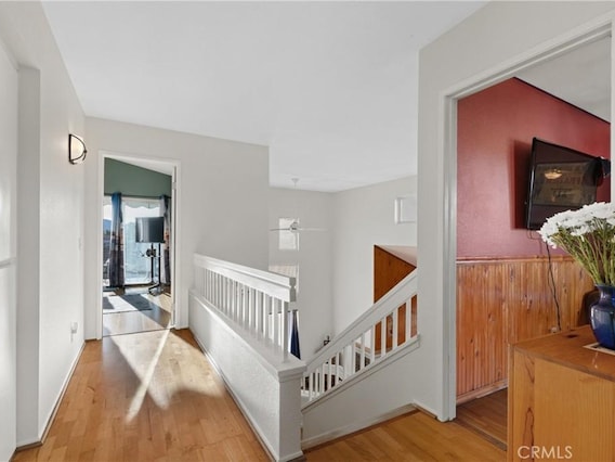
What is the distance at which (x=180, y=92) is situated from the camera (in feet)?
9.16

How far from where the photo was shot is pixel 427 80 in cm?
216

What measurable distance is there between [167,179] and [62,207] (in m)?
4.41

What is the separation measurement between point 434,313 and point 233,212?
280 cm

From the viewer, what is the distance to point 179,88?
8.90ft

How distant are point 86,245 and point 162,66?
202cm

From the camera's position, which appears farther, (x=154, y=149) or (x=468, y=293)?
(x=154, y=149)

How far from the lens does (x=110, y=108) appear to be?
3129 mm

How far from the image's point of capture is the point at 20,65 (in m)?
1.63

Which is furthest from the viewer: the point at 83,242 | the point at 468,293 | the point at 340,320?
the point at 340,320

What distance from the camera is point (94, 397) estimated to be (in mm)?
2141

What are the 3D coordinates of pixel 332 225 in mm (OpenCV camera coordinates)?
(662, -155, 8622)

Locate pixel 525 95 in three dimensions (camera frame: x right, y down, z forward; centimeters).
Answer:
(168, -104, 257)

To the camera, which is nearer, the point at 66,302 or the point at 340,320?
the point at 66,302

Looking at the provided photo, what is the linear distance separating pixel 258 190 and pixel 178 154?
3.48 feet

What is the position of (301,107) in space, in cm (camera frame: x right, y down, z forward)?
(-6, -117, 313)

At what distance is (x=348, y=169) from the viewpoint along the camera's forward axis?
5829 millimetres

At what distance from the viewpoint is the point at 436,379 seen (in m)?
2.01

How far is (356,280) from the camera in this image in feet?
25.2

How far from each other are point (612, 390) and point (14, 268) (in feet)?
7.53

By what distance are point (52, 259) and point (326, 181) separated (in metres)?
5.56

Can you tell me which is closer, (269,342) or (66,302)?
(269,342)

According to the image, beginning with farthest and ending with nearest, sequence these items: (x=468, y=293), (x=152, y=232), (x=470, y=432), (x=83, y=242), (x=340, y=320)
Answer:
(x=340, y=320)
(x=152, y=232)
(x=83, y=242)
(x=468, y=293)
(x=470, y=432)
